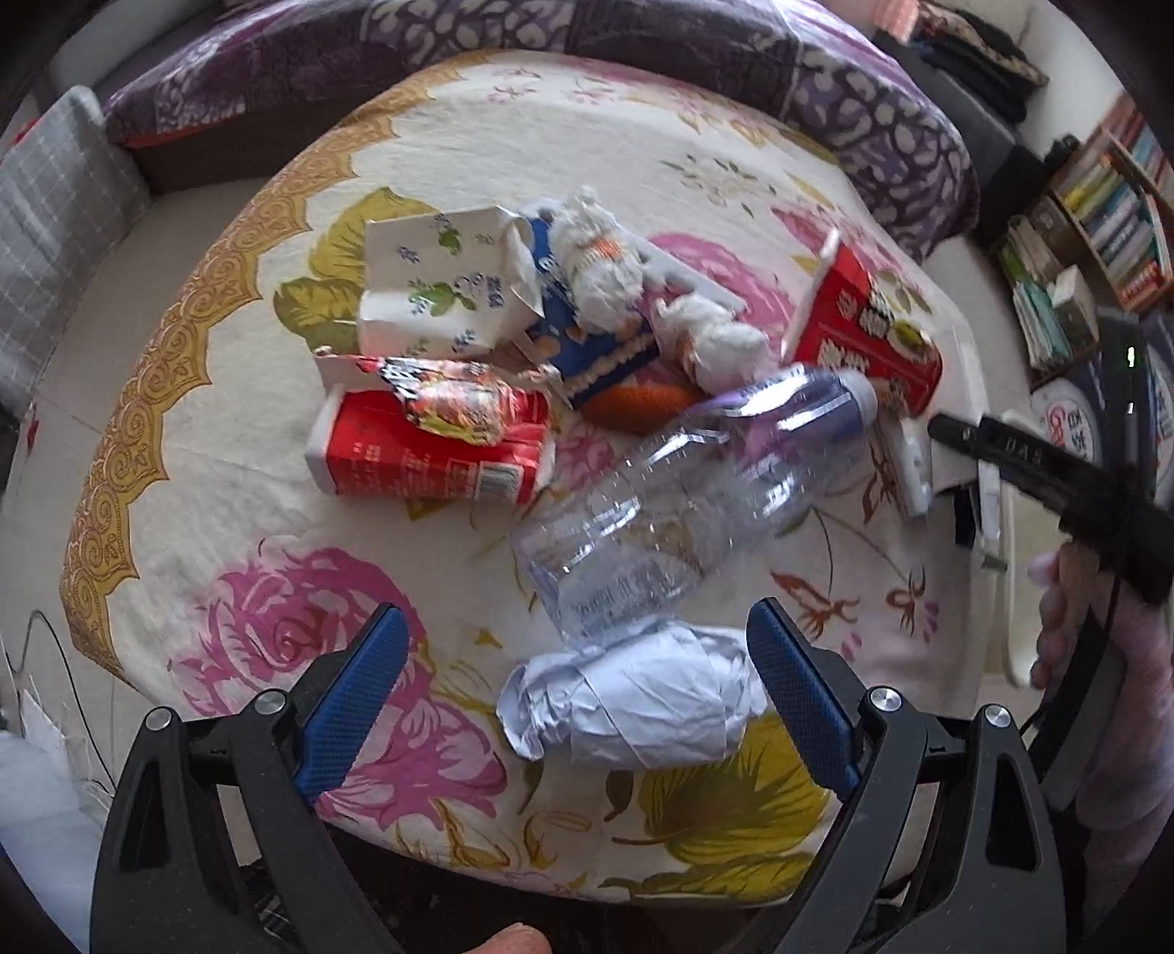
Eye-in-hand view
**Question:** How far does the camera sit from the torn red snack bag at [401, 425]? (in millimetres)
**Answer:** 156 millimetres.

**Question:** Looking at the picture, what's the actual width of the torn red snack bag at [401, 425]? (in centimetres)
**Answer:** 5.1 centimetres.

